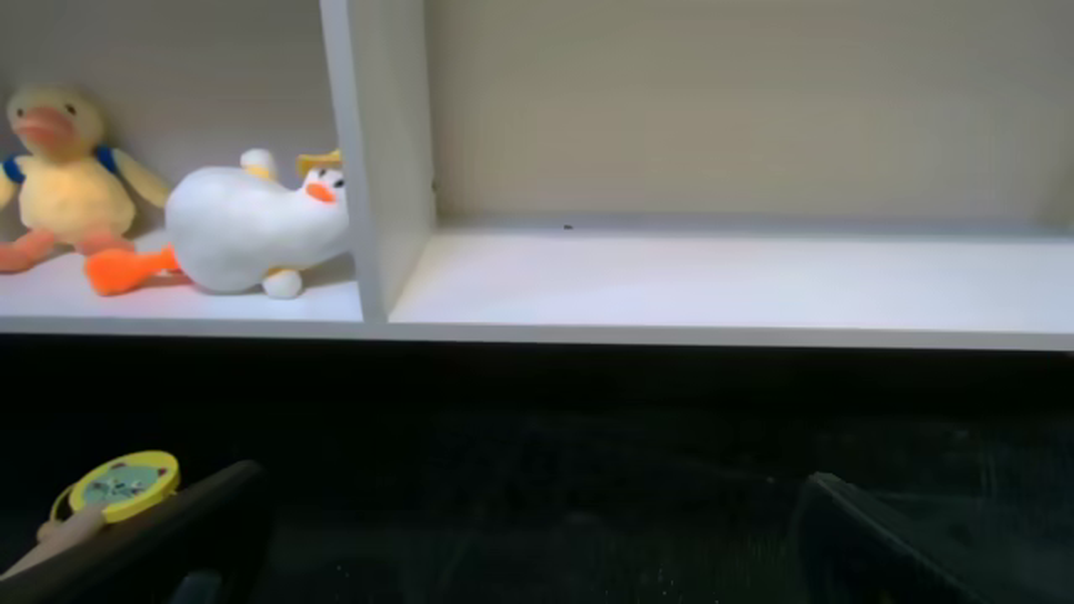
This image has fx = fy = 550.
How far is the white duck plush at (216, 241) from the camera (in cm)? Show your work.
Real size ≈ 7.1 cm
Edge pixels: (216, 291), (218, 169)
Apparent size = √((218 - 216)² + (291 - 169)²) = 122 px
Depth = focal length · real size / apparent size = 550 · 7.1 / 122 = 32.0 cm
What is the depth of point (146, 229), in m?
0.405
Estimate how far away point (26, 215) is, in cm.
35.8
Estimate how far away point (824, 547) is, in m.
0.086
